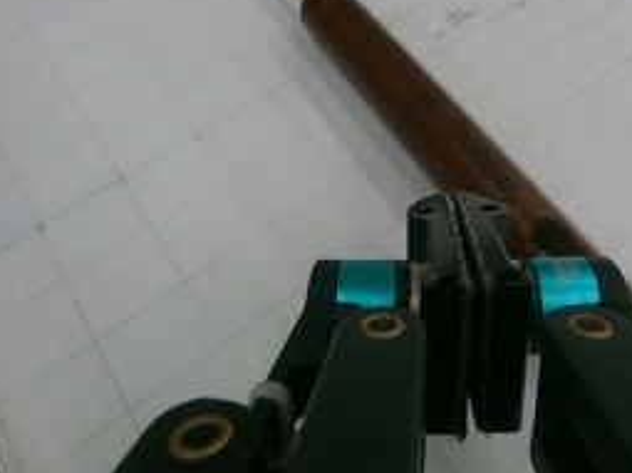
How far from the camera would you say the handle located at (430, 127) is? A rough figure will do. 0.13 m.
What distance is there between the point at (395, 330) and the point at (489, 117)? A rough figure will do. 0.10 m.
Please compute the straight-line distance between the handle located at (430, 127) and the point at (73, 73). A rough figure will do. 0.12 m.
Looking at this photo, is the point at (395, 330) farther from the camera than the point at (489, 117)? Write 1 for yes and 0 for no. 0
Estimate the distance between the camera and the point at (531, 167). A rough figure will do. 0.13 m.
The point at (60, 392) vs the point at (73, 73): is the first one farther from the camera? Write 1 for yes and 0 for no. 0
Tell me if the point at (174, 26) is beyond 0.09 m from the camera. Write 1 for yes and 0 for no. 1
